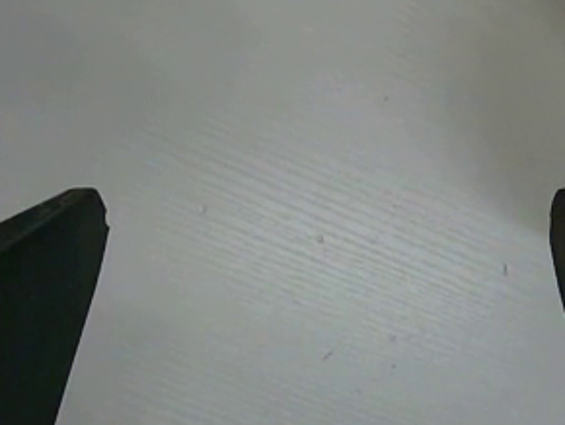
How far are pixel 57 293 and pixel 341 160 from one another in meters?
0.198

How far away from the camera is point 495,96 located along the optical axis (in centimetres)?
34.5

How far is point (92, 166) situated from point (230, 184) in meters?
0.051

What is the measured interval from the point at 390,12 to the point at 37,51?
0.487ft

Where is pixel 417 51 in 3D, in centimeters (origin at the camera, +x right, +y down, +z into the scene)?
(6.1, -7.2, 33.4)

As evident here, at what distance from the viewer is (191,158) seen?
0.296 m

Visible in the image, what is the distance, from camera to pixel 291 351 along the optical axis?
30.0cm

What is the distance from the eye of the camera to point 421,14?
336 mm

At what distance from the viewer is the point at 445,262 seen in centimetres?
32.6

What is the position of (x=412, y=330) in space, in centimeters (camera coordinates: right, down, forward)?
(5.4, 4.8, 31.7)

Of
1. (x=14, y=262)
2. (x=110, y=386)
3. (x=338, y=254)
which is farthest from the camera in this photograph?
(x=338, y=254)

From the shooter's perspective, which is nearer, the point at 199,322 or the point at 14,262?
the point at 14,262

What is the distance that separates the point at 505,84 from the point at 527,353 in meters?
0.123

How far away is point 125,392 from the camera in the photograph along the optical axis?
0.916ft

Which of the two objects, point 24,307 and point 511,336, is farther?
point 511,336

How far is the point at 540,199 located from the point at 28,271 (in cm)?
27.7

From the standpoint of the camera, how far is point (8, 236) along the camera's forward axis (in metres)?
0.118

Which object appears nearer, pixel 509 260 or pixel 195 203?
pixel 195 203

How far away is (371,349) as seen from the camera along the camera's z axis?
310mm

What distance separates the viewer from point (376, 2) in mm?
330

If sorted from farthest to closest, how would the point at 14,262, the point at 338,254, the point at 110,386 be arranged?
the point at 338,254 > the point at 110,386 > the point at 14,262

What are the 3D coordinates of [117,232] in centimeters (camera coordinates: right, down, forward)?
(-5.8, 0.7, 28.4)

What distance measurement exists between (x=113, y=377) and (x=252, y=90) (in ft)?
0.386
